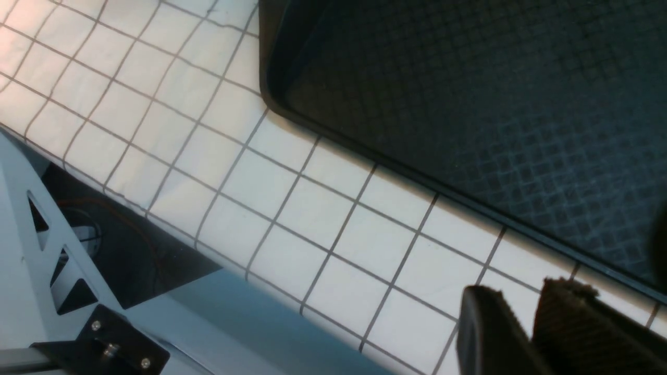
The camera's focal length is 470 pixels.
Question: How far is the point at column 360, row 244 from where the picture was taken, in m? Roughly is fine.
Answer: 0.33 meters.

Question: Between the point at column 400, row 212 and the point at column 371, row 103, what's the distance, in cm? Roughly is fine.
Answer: 8 centimeters.

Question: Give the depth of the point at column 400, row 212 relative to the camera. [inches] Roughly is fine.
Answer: 13 inches.

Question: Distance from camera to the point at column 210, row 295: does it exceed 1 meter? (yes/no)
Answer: No.

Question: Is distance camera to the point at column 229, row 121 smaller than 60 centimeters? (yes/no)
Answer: Yes.

